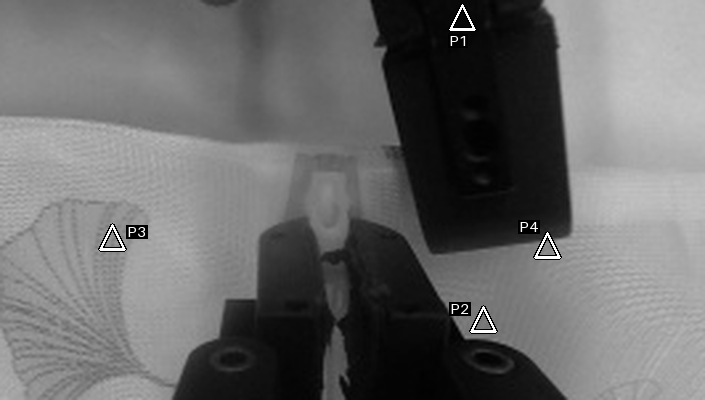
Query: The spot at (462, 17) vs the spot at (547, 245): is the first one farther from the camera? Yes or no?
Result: no
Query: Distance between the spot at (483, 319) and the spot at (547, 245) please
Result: 2.9 cm
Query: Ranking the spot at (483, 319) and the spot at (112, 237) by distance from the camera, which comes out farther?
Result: the spot at (483, 319)
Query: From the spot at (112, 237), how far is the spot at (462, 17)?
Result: 9.2 cm
